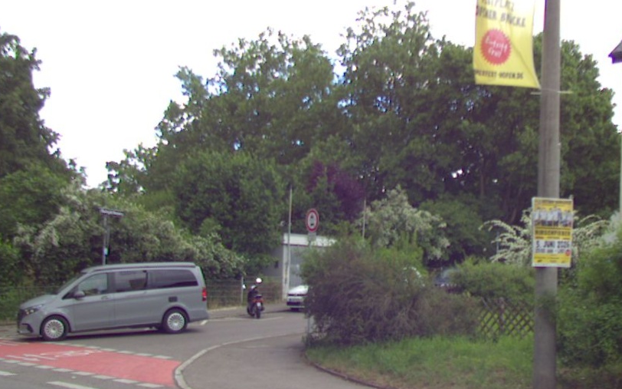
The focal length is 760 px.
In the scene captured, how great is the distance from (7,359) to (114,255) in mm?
8934

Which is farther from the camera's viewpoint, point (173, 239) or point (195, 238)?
point (195, 238)

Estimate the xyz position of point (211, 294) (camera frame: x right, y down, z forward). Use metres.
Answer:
(-2.84, 2.76, 21.64)

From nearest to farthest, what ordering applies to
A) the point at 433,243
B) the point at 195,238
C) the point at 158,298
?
the point at 158,298 → the point at 195,238 → the point at 433,243

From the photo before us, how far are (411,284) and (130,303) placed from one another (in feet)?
30.2

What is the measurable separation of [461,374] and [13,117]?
32.9 meters

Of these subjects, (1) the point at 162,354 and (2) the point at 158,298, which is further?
(2) the point at 158,298

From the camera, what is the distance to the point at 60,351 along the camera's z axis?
742 inches

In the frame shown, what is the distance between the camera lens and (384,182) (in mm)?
54244

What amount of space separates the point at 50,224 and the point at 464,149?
112 ft

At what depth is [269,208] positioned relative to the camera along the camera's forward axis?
31769mm

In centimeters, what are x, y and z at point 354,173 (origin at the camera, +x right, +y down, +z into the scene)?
(286, -126, 5028)

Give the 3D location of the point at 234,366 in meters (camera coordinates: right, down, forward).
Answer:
(-1.55, 3.36, 15.13)

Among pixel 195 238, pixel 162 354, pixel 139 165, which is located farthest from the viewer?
pixel 139 165

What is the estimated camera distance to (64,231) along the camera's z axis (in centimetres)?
2522

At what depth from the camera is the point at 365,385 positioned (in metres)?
11.9

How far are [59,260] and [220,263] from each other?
6.16 meters

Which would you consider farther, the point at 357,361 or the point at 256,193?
the point at 256,193

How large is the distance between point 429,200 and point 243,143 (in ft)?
81.4

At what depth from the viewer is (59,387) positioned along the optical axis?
12.6 metres

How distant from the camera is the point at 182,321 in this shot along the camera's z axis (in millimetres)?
21183

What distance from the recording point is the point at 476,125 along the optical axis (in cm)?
4921

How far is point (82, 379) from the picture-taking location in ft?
44.9
